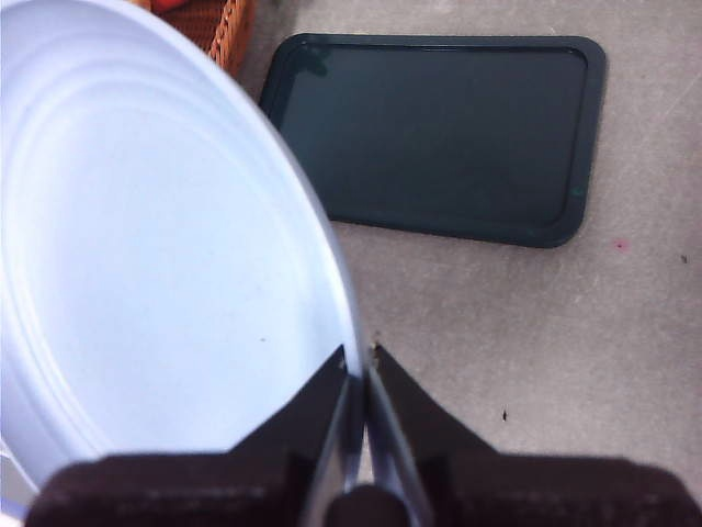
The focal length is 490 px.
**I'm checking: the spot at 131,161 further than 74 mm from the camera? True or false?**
true

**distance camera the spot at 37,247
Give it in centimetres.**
about 19.3 cm

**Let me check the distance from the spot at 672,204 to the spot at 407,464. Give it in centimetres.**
about 32.3 cm

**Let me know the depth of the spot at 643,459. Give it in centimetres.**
about 28.9 cm

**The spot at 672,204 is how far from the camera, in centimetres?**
about 32.6 cm

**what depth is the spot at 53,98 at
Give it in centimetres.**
about 16.7 cm

